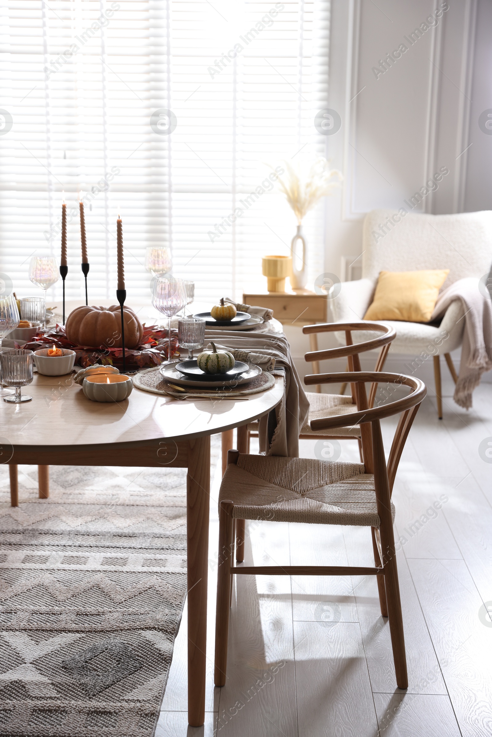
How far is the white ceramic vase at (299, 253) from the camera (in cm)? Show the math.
Opposite edges: (299, 224), (299, 289)
Actual size: about 37.4 cm
Size in pixels = 289 - 224 = 65 px
Focal length: about 650 px
Distance = focal length * actual size / size in pixels = 650 * 37.4 / 65 = 374.0 cm
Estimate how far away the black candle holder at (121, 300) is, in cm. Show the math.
Opposite edges: (124, 288), (124, 370)
Actual size: about 20.1 cm
Size in pixels = 370 - 288 = 82 px
Distance = focal length * actual size / size in pixels = 650 * 20.1 / 82 = 159.3 cm
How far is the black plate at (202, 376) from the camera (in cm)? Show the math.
Opposite edges: (175, 368), (249, 370)
Actual size: about 18.0 cm
Size in pixels = sqrt((249 - 175)^2 + (370 - 368)^2) = 74 px
Distance = focal length * actual size / size in pixels = 650 * 18.0 / 74 = 158.1 cm
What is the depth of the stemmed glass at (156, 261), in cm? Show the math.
Opposite edges: (158, 246), (158, 276)
Actual size: about 11.9 cm
Size in pixels = 276 - 246 = 30 px
Distance = focal length * actual size / size in pixels = 650 * 11.9 / 30 = 257.8 cm
